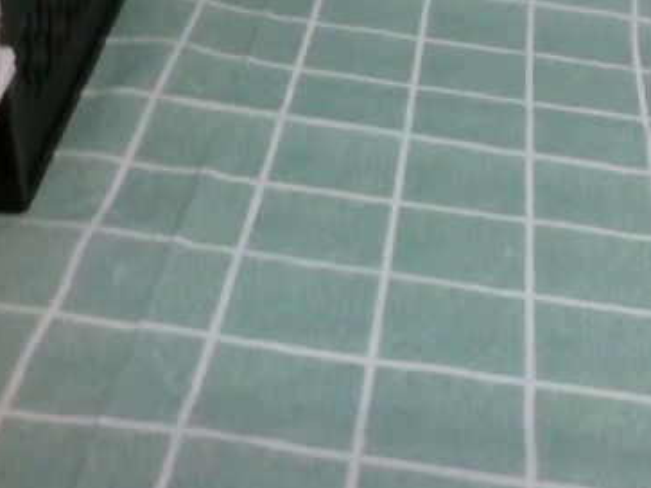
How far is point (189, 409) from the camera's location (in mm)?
287

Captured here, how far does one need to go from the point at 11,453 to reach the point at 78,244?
78 mm

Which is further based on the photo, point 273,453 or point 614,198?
point 614,198

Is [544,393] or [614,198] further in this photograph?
[614,198]

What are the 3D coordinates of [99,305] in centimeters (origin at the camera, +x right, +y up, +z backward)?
(-6.4, -1.8, -31.3)

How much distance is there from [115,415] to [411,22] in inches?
9.07

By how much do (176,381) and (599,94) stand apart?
0.22 meters

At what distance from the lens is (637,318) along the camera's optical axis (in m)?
0.33

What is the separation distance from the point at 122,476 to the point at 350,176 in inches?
5.47

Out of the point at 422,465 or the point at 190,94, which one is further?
the point at 190,94

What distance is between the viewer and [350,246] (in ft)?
1.12

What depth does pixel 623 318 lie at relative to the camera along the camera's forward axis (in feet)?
1.07

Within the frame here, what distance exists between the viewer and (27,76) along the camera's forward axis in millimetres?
330

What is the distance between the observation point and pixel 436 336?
314 millimetres

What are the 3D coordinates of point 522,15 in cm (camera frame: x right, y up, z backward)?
(8.4, 9.8, -46.0)

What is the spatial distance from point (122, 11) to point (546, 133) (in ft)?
0.57

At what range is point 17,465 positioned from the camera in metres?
0.27

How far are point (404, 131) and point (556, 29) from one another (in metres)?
0.11

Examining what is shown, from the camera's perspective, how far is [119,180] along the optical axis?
356 millimetres

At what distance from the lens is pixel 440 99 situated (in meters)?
0.41

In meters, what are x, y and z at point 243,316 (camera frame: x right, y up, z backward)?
(-0.024, -0.021, -0.314)
